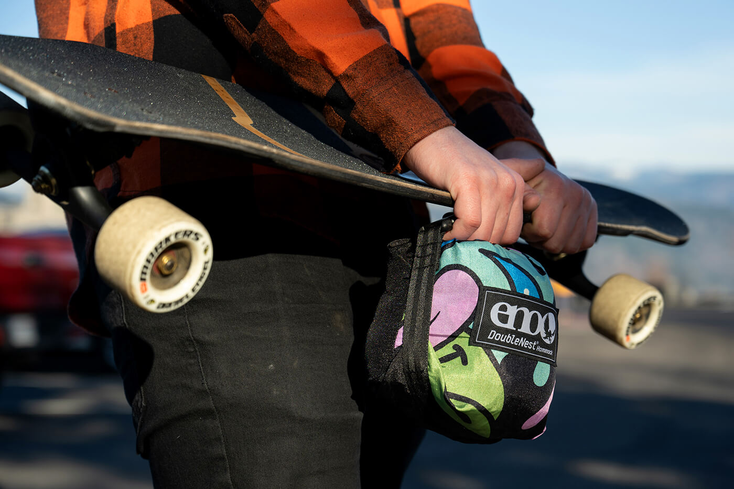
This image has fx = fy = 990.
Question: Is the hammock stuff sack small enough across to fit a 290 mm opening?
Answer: yes

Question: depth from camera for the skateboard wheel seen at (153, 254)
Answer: 579 mm

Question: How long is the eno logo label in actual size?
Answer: 58 mm

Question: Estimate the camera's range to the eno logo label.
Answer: 655 mm

